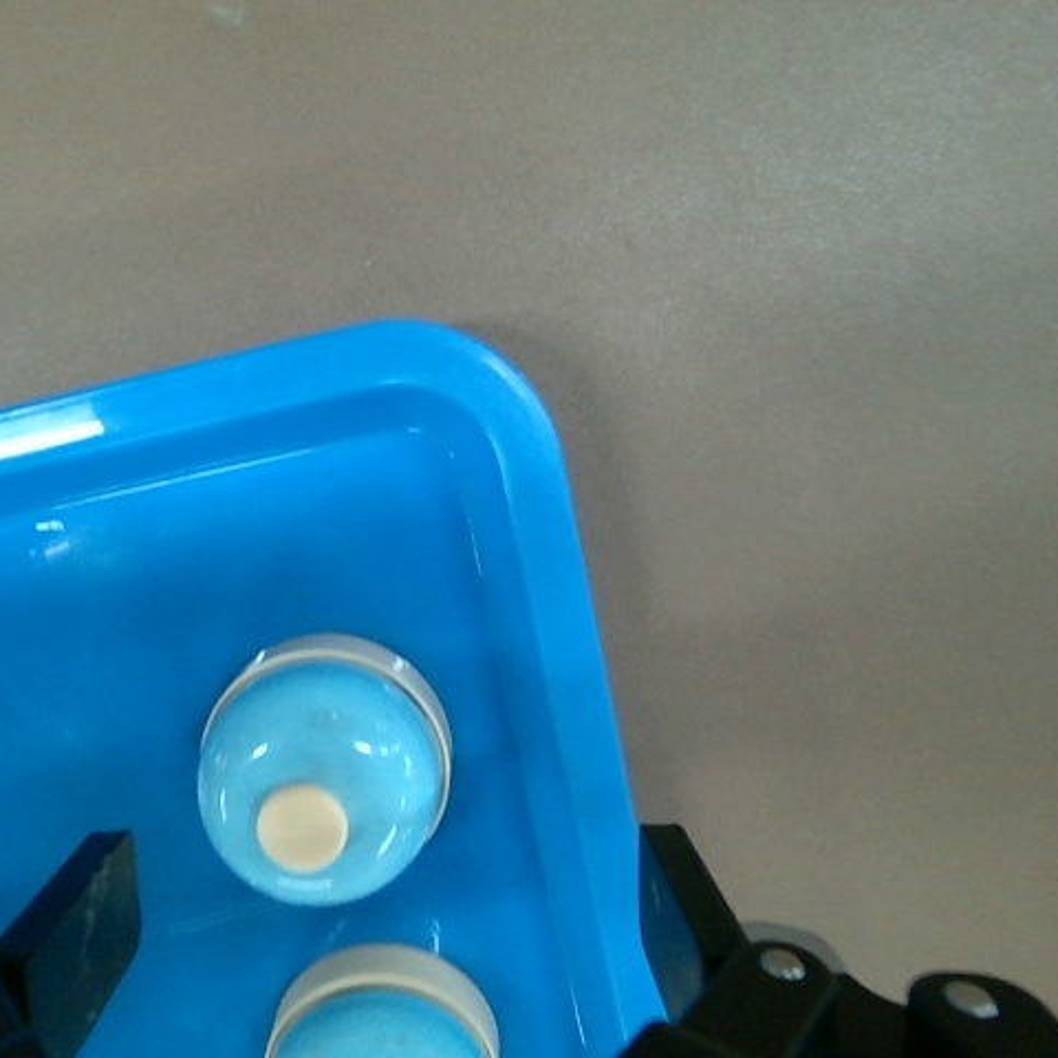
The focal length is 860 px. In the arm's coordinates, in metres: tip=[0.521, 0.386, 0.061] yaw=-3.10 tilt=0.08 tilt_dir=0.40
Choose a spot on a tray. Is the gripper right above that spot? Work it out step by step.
Tray: at (5, 607)
Spot straight below the gripper: (405, 772)
Error right in the image: about -0.108 m
Error up in the image: about 0.033 m
Image right, in the arm's axes = (cos(yaw), sin(yaw)) = (cos(-3.10), sin(-3.10)) = (-0.999, -0.042)
Image up, in the arm's axes = (-sin(yaw), cos(yaw)) = (0.042, -0.999)
Move = error right * image right + error up * image up = -0.108 * (-0.999, -0.042) + 0.033 * (0.042, -0.999) = (0.109, -0.028) m
Goal = tip + move = (0.521, 0.386) + (0.109, -0.028) = (0.630, 0.358) m
Distance to move = sqrt(0.109^2 + (-0.028)^2) = 0.113 m
Lined up (within 0.02 m)? 0.113 >= 0.02, so no
